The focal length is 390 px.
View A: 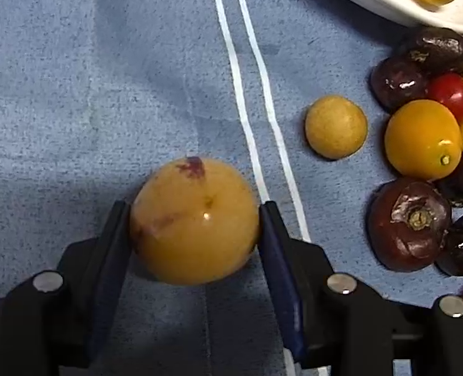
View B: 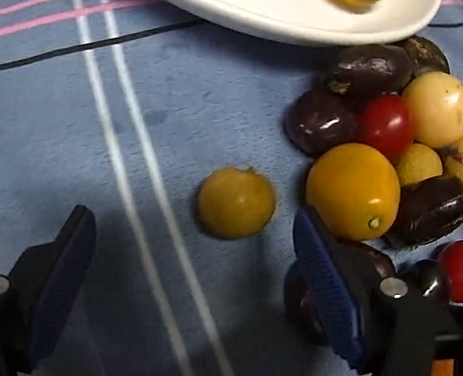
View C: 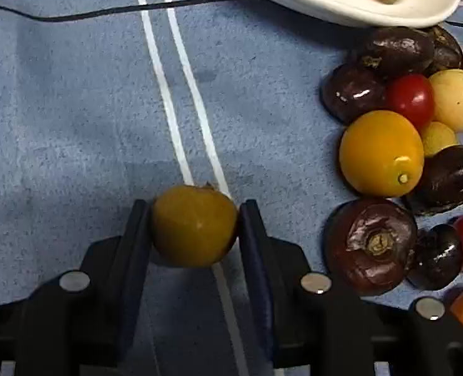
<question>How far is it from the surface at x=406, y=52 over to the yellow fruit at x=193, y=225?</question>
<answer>0.13 m.</answer>
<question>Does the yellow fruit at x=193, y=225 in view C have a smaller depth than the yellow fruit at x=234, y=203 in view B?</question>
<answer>Yes.</answer>
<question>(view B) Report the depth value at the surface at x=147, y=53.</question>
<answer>0.17 m.</answer>
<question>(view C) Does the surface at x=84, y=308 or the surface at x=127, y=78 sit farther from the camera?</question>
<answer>The surface at x=127, y=78.</answer>
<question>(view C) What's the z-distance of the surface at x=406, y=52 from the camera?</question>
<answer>0.17 m.</answer>
